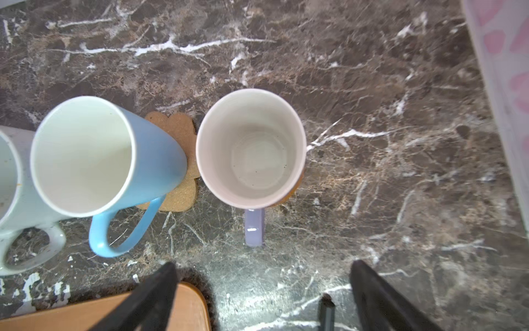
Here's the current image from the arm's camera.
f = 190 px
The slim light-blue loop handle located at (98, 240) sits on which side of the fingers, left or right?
left
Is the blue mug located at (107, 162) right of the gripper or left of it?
left
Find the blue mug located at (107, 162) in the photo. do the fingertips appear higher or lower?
lower
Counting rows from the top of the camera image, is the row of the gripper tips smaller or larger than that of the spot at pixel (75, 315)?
smaller
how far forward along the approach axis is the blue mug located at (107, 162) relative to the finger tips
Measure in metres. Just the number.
0.109
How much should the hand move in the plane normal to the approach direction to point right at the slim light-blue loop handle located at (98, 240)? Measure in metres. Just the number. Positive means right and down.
-0.123, 0.022
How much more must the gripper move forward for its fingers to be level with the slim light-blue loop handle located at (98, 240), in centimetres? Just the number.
4.1
